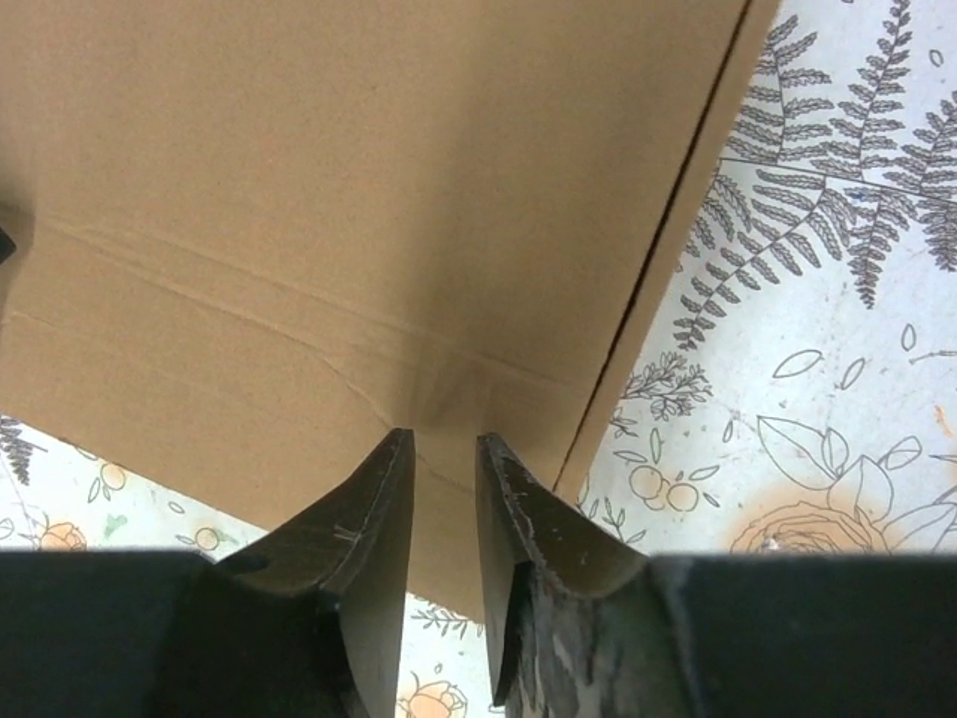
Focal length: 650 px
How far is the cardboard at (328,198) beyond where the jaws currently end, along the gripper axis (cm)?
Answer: 4.7
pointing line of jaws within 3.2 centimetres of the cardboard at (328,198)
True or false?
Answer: false
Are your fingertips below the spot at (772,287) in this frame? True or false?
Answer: true
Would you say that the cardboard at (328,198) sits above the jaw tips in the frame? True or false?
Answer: true
